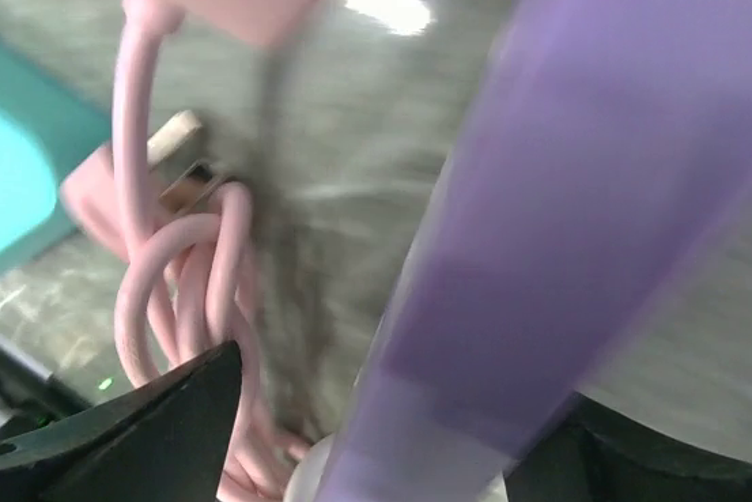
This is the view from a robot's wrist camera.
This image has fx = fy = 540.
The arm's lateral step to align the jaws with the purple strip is 3.2 centimeters to the right.
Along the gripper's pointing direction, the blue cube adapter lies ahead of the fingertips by 4.5 centimeters.
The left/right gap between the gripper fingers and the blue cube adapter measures 9.7 centimeters to the left.
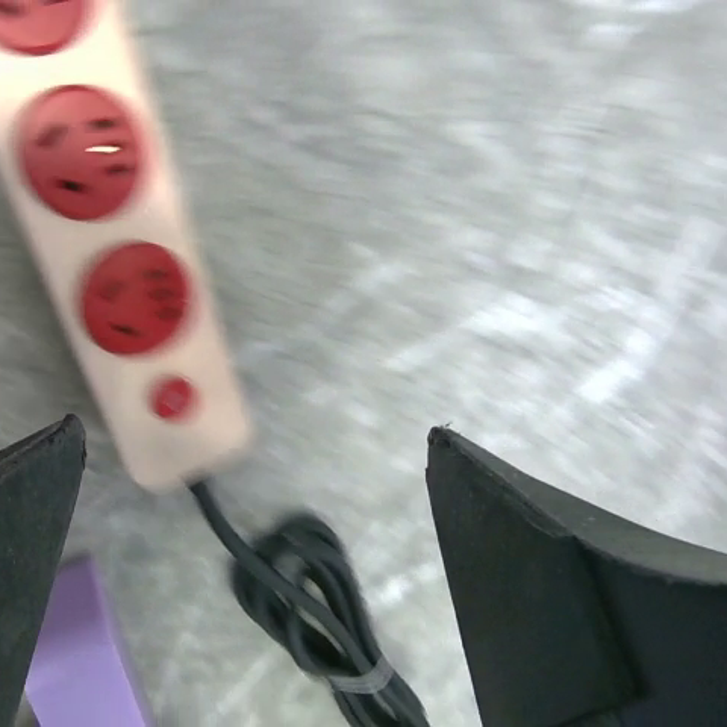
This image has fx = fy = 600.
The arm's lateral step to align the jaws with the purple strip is 6.0 centimeters to the left.
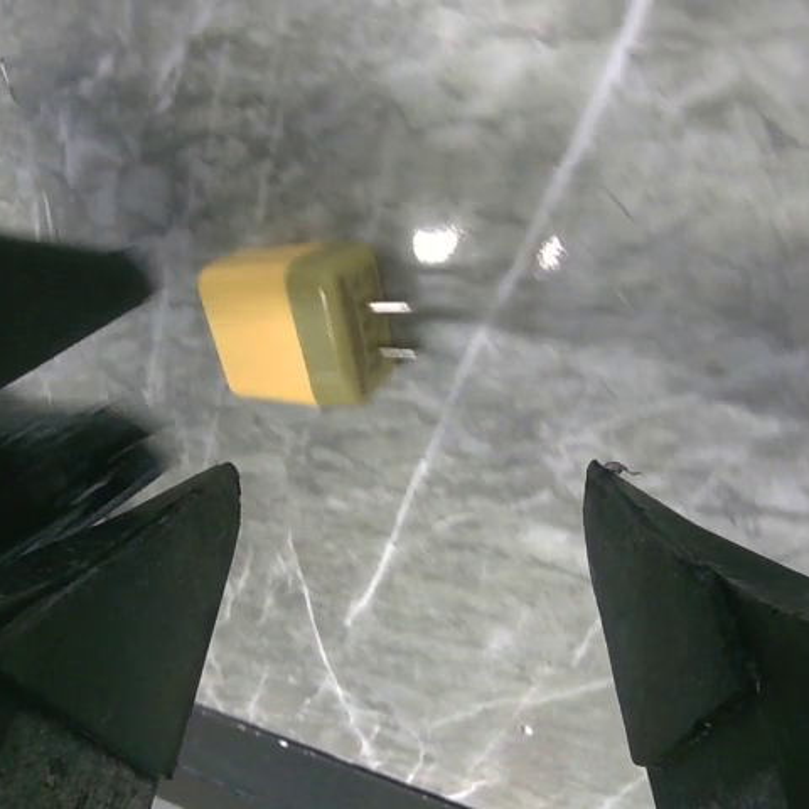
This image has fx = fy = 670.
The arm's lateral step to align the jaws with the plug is 2.9 centimeters to the left.
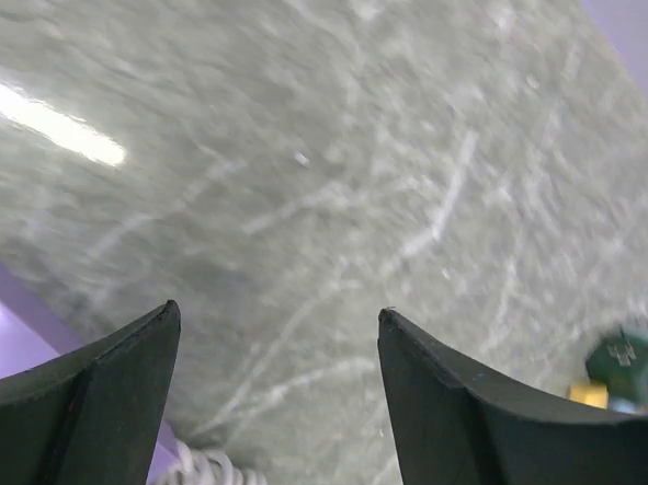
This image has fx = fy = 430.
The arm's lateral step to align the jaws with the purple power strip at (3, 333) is 13.5 centimeters to the left.
